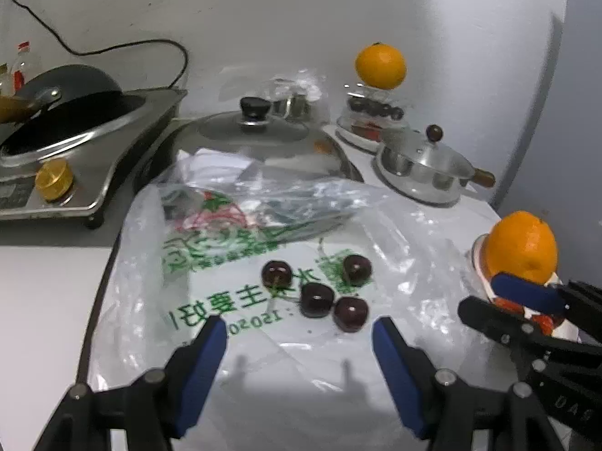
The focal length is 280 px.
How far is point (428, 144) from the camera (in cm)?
37.6
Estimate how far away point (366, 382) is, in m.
0.183
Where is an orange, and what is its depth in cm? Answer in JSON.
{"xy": [379, 64], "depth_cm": 38.8}
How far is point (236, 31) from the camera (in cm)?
43.9
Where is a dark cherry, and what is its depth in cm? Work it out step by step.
Position in the image: (317, 297)
Endpoints: (317, 282), (317, 318)
Span in pixels = 318 − 282 = 36 px
Physical span ≈ 2.8 cm
Distance = focal length × physical span ÷ span in pixels = 280 × 2.8 ÷ 36 = 21.8 cm
